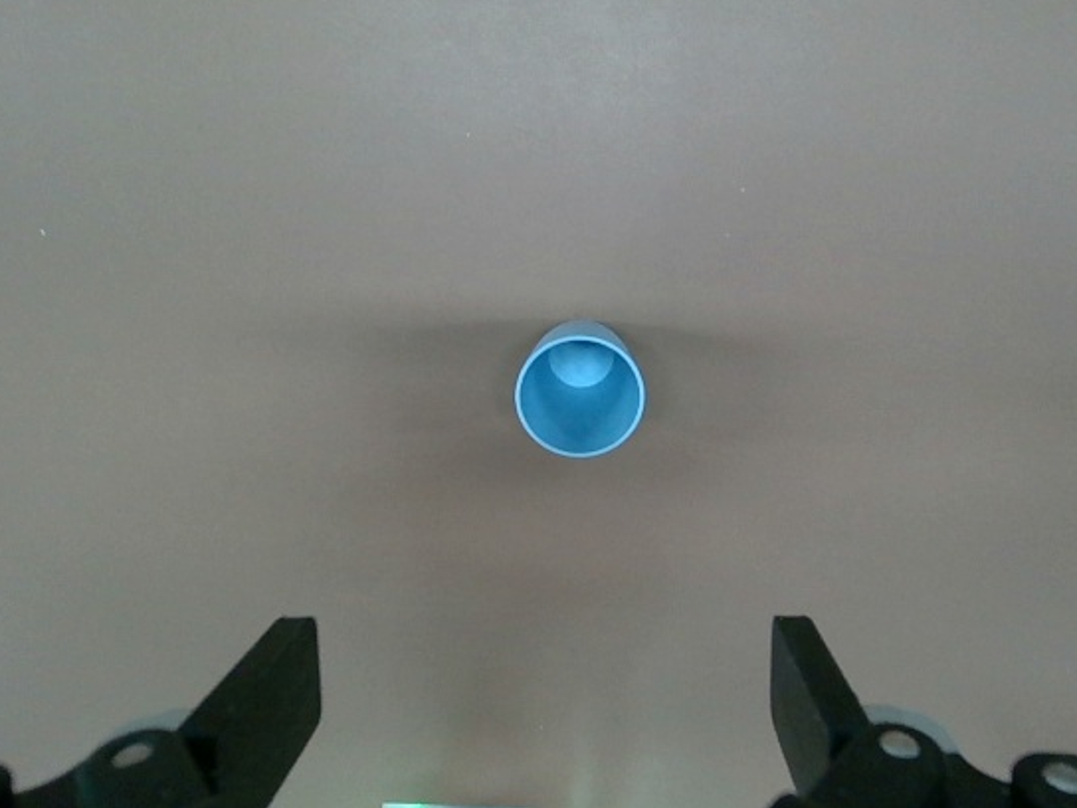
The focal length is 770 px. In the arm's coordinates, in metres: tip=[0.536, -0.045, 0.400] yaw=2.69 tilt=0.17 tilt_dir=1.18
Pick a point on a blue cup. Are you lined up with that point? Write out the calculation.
Blue cup: at (579, 385)
Spot straight below the gripper: (575, 283)
Gap right in the image ≈ 0.001 m
Gap up in the image ≈ -0.076 m
Image right, in the arm's axes = (cos(yaw), sin(yaw)) = (cos(2.69), sin(2.69)) = (-0.900, 0.436)
Image up, in the arm's axes = (-sin(yaw), cos(yaw)) = (-0.436, -0.900)
Move = gap right * image right + gap up * image up = 0.001 * (-0.900, 0.436) + (-0.076) * (-0.436, -0.900) = (0.032, 0.069) m
New position = tip + move = (0.536, -0.045) + (0.032, 0.069) = (0.568, 0.024) m
Distance to move = sqrt(0.032^2 + 0.069^2) = 0.076 m
Lined up (within 0.02 m)? 0.076 >= 0.02, so no
